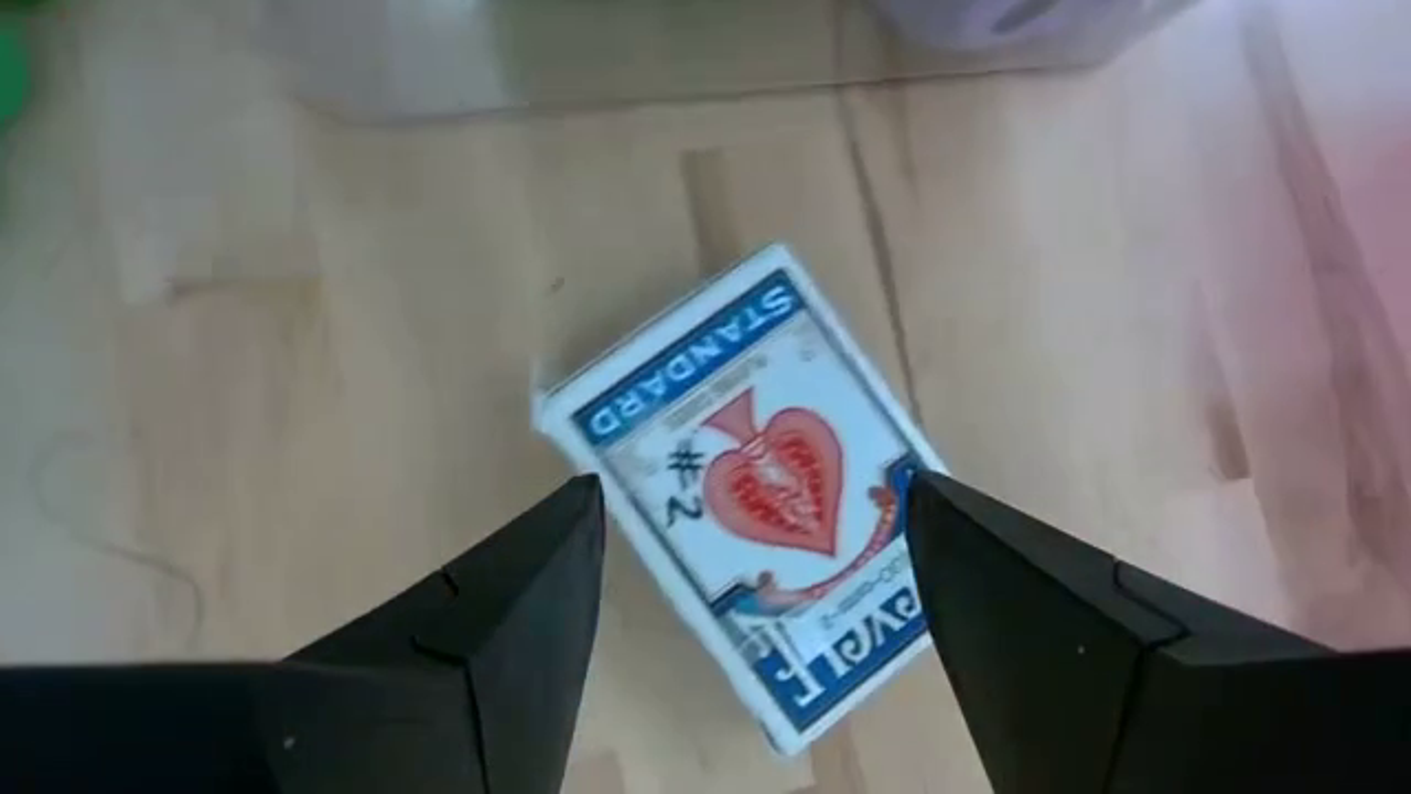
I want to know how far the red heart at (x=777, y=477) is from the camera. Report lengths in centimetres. 16.4
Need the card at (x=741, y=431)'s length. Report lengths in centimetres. 9.9
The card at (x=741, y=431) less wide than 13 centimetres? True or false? true
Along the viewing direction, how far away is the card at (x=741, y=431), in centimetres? 16.5
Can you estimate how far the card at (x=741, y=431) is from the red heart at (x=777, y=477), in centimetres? 1.3
